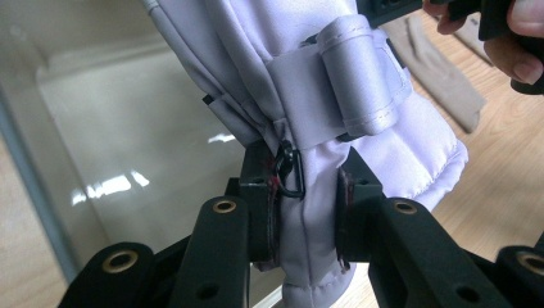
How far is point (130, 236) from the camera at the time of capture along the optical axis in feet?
0.66

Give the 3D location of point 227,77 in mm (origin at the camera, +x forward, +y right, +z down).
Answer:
(89, -14, -25)

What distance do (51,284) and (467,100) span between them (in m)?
0.51

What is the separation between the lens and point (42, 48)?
0.725 feet

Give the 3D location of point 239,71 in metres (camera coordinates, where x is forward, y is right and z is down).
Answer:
(0.085, -0.010, -0.025)

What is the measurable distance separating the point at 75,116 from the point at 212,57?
194 mm

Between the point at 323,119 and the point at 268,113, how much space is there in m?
0.02

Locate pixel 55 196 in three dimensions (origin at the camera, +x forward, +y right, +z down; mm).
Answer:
(192, -151, 30)

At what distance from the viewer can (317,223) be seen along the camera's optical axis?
8.4 centimetres

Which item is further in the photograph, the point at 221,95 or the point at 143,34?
the point at 143,34

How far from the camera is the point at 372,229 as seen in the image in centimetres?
7.6

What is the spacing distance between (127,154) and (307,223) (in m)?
0.19

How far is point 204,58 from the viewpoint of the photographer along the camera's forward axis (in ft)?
0.29

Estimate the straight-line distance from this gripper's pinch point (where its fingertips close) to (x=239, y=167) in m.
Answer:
0.14

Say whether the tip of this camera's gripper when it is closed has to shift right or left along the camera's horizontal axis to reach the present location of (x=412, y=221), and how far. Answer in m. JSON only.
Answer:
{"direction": "right", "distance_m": 0.024}

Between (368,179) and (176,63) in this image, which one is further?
(176,63)

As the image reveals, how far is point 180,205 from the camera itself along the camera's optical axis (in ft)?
0.72

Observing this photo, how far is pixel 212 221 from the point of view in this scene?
66 mm

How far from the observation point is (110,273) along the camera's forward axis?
0.05 metres

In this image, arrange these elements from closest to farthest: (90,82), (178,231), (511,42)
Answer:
(511,42) → (178,231) → (90,82)

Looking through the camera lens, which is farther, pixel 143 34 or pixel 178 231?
pixel 143 34

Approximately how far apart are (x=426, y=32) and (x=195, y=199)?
0.45 metres

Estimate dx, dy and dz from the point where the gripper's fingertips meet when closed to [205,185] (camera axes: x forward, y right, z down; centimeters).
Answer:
(12.1, -6.5, 1.9)

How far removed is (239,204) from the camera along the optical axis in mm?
73

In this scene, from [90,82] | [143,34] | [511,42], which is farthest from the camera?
[143,34]

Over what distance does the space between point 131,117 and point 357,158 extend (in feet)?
0.69

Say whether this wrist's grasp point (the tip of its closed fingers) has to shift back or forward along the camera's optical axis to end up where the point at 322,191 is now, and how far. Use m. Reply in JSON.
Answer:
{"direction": "back", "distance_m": 0.029}
